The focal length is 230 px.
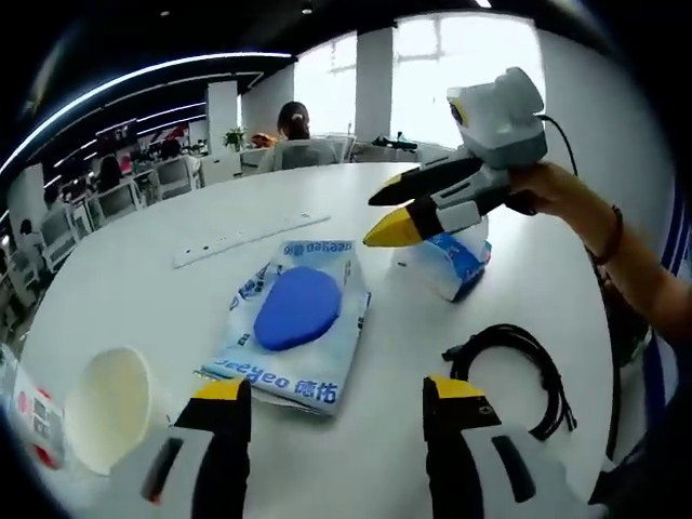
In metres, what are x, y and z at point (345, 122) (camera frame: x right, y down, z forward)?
(0.051, -2.453, 3.114)

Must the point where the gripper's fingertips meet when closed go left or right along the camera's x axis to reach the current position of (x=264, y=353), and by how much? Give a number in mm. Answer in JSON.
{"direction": "left", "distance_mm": 60}

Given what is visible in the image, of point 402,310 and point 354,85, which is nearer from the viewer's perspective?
point 402,310

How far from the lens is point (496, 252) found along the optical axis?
35.5cm

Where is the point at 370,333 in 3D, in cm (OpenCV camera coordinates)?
(2.6, 5.5, 20.7)

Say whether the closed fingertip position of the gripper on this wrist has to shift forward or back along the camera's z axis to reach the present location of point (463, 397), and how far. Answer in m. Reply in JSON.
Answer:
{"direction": "back", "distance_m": 0.044}

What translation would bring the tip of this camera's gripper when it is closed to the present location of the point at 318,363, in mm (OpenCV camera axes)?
(-15, 16, 37)

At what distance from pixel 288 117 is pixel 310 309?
138.1 centimetres

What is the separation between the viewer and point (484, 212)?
14.8 centimetres

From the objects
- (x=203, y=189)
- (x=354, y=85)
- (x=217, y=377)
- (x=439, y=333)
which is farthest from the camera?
(x=354, y=85)

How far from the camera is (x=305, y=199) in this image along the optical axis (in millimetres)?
533

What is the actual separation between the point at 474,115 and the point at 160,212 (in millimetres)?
778

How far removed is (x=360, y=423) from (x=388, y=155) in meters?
2.436

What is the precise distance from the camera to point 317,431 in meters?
0.129

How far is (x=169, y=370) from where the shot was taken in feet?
0.493

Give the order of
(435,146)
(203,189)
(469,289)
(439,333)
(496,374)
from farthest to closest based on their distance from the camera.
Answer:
1. (435,146)
2. (203,189)
3. (469,289)
4. (439,333)
5. (496,374)

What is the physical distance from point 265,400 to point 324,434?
0.047m

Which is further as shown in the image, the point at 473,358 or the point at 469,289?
the point at 469,289

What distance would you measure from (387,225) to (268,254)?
198 mm

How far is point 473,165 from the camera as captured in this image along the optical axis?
16.7cm

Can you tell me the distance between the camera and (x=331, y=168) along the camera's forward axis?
37.42 inches

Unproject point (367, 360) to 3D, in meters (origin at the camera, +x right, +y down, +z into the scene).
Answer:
(0.021, 0.072, 0.182)

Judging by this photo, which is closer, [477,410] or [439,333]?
[477,410]

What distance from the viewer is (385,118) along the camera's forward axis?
2418 mm

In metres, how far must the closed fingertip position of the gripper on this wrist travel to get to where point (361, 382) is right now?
0.055

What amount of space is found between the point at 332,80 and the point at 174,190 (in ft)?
10.059

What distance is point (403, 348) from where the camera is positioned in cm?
19.1
